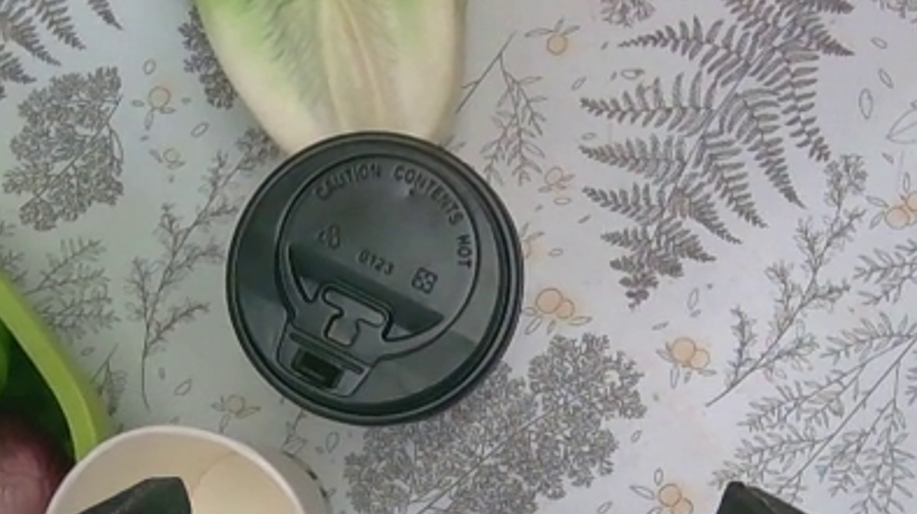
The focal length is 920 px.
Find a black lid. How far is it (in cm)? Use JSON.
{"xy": [373, 268], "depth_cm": 26.9}
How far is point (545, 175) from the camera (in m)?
0.384
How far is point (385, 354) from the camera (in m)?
0.269
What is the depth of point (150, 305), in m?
0.389
